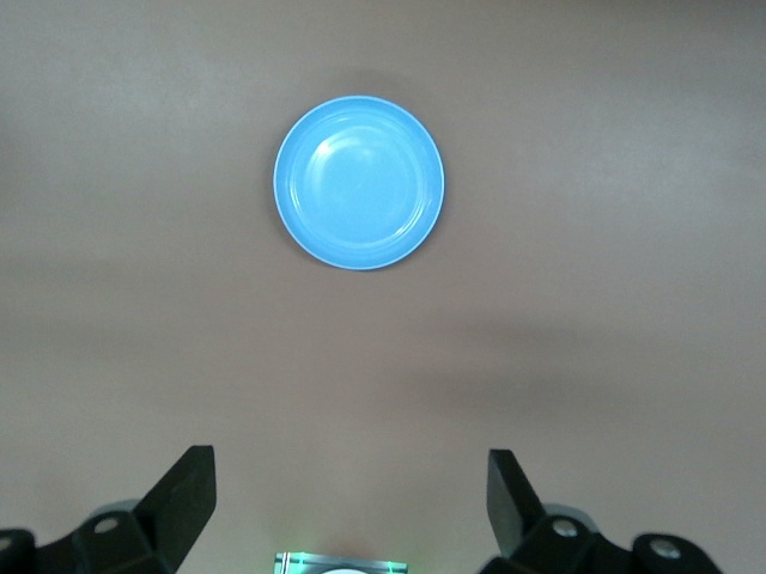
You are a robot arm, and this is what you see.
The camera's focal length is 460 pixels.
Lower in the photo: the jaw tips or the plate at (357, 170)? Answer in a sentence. In the photo, the jaw tips appear lower than the plate at (357, 170).
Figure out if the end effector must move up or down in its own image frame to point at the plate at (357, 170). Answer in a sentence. For the fingers to point right at the plate at (357, 170), the wrist-cam view says move up.
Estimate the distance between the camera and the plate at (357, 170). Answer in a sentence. The range from the camera to the plate at (357, 170) is 0.554 meters.
